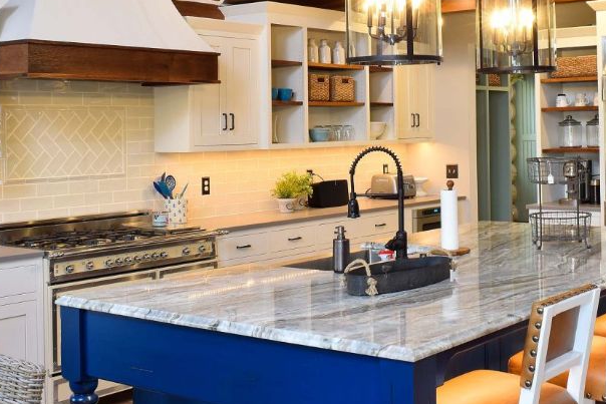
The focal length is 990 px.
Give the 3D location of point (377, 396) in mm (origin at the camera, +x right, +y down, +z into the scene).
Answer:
(212, 550, 2779)

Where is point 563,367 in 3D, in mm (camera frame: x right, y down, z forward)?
(839, 533, 3137)

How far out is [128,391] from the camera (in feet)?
19.7

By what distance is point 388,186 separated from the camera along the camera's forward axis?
813 centimetres

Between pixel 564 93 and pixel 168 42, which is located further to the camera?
pixel 564 93

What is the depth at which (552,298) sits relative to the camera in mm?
3000

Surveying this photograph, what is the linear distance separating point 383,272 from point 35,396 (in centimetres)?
154

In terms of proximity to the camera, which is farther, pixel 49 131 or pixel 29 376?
pixel 49 131

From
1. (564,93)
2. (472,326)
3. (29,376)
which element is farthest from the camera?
(564,93)

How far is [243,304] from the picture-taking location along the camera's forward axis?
11.1 ft

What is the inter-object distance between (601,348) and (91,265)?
2801mm

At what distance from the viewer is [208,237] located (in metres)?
6.14

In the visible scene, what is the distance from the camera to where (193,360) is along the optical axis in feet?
10.6

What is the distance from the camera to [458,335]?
112 inches

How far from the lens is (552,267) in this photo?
4.14 m

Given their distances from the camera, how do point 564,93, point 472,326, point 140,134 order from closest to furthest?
1. point 472,326
2. point 140,134
3. point 564,93

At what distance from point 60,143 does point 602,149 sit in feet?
12.4

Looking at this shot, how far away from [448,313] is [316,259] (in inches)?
61.5

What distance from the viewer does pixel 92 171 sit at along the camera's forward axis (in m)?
6.21

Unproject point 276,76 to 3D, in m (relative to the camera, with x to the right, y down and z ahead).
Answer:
(-0.20, -0.94, 7.48)

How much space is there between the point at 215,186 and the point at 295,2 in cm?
173

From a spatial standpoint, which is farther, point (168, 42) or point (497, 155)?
point (497, 155)

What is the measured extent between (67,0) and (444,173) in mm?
4303
